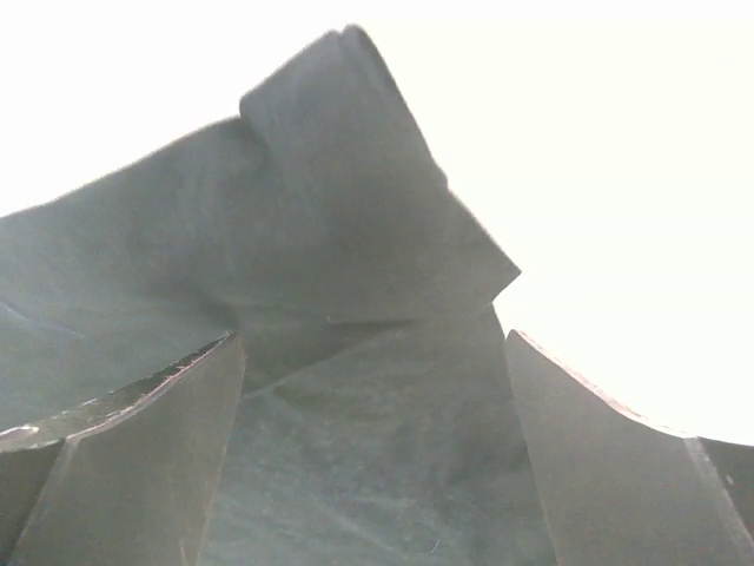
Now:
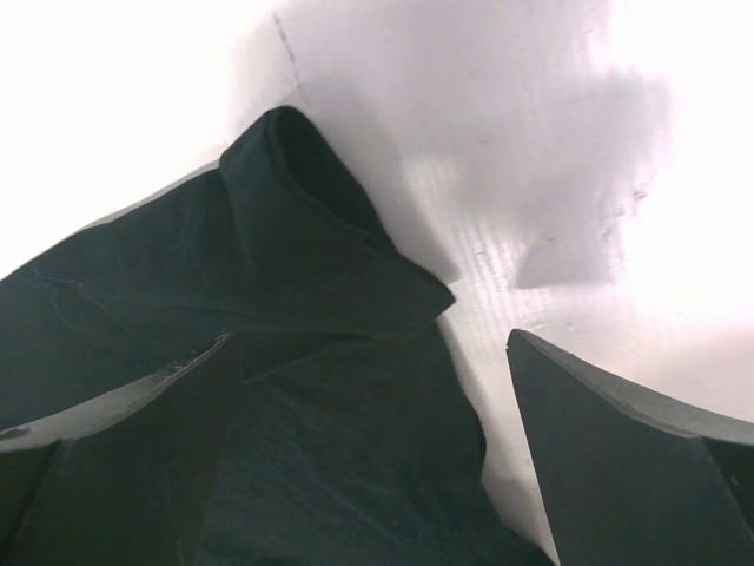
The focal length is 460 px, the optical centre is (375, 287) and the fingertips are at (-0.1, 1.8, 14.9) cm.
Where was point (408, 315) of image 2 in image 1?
[464, 292]
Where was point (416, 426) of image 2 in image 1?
[452, 424]
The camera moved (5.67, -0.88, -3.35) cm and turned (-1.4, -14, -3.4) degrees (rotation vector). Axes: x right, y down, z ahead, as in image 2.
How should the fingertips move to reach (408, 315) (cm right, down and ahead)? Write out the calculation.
Same point in image 1: (464, 292)
Lens distortion: small
Without the rotation = (464, 292) rotated by (1.4, 14, 3.4) degrees = (589, 290)
Disparity in x = 589 − 408 = 181 px
Pixels from centre = 589 − 375 = 214 px
Depth = (focal length × move right − pixels from centre × move ahead) / disparity = (460 × 5.67 − 214 × (-3.35)) / 181 = (2608.2 − (-716.9)) / 181 = 3325.1 / 181 = 18.4 cm
Right of the camera = (x − centre x) × depth / focal length = (408 − 375) × 18.4 / 460 = 1.3 cm
Down from the camera = (y − centre y) × depth / focal length = (315 − 287) × 18.4 / 460 = 1.1 cm
From the fingertips = (right, down, depth) − fingertips = (1.3, 1.1, 18.4) − (-0.1, 1.8, 14.9) = (1.4, -0.7, 3.5) cm
Would the fingertips close on that exact spot? no
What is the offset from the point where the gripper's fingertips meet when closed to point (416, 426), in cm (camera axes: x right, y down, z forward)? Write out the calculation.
Same point in image 1: (452, 424)
Lens distortion: small
Without the rotation = (452, 424) rotated by (1.4, 14, 3.4) degrees = (565, 429)
Disparity in x = 565 − 416 = 149 px
Pixels from centre = 565 − 375 = 190 px
Depth = (focal length × move right − pixels from centre × move ahead) / disparity = (460 × 5.67 − 190 × (-3.35)) / 149 = (2608.2 − (-636.5)) / 149 = 3244.7 / 149 = 21.8 cm
Right of the camera = (x − centre x) × depth / focal length = (416 − 375) × 21.8 / 460 = 1.9 cm
Down from the camera = (y − centre y) × depth / focal length = (426 − 287) × 21.8 / 460 = 6.6 cm
From the fingertips = (right, down, depth) − fingertips = (1.9, 6.6, 21.8) − (-0.1, 1.8, 14.9) = (2.0, 4.8, 6.9) cm
Would the fingertips close on that exact spot? no
